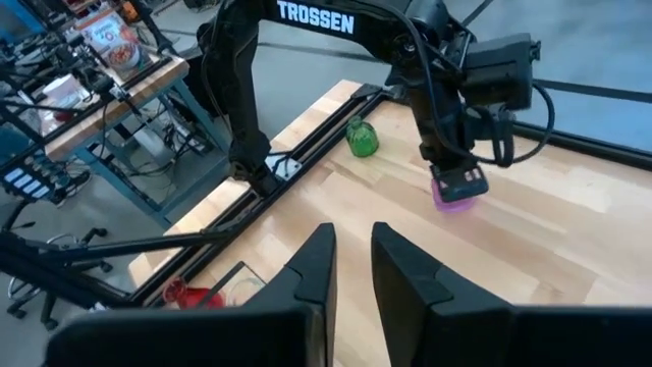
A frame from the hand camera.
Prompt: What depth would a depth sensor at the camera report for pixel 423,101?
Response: roughly 14.6 inches

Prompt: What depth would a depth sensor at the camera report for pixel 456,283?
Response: roughly 2.6 inches

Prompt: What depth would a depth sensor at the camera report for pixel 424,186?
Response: roughly 24.1 inches

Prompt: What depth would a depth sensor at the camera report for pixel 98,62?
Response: roughly 67.7 inches

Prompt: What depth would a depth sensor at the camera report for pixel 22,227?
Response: roughly 100.9 inches

